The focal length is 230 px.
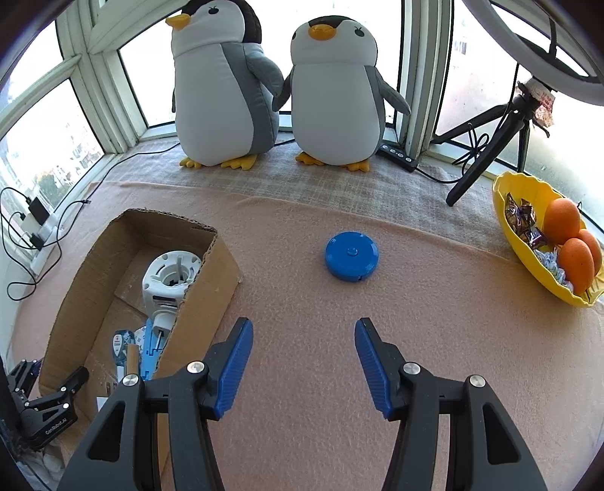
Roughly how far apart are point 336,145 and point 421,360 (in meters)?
0.258

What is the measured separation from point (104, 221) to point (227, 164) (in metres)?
0.257

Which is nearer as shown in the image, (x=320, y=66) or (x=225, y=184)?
(x=320, y=66)

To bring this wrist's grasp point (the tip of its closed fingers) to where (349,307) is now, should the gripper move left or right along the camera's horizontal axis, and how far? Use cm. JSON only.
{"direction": "right", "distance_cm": 3.9}

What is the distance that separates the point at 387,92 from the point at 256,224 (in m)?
0.223

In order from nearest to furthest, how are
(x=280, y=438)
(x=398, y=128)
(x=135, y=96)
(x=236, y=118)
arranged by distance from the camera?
1. (x=280, y=438)
2. (x=236, y=118)
3. (x=398, y=128)
4. (x=135, y=96)

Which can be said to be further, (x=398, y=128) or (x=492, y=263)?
(x=398, y=128)

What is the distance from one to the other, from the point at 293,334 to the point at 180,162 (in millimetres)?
355

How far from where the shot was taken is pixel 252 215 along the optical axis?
0.262 meters

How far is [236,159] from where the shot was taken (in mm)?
323

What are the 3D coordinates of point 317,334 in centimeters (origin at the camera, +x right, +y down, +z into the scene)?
(1.2, 5.9, 18.5)

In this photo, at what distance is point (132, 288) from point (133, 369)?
4.13 inches

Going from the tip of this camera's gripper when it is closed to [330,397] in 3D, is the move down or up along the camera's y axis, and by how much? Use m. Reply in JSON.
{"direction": "down", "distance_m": 0.066}

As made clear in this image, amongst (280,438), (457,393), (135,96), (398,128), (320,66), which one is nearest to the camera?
(457,393)

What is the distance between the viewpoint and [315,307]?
197 mm

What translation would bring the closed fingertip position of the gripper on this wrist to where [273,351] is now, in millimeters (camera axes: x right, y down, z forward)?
(-25, 36, 50)

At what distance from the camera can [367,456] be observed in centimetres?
12.6

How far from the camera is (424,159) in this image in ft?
1.002

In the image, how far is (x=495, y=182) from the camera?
204 mm

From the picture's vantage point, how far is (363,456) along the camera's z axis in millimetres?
127

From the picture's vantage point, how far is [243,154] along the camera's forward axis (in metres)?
0.312

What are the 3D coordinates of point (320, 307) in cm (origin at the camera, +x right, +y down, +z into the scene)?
(1.5, 3.8, 19.8)

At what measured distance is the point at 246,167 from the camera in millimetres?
315

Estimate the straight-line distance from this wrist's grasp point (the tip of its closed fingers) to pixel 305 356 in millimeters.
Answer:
60

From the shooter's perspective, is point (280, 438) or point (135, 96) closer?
point (280, 438)

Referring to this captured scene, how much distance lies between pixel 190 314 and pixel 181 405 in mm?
98

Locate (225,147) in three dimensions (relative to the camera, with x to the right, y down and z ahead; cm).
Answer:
(-11.4, -16.8, 30.0)
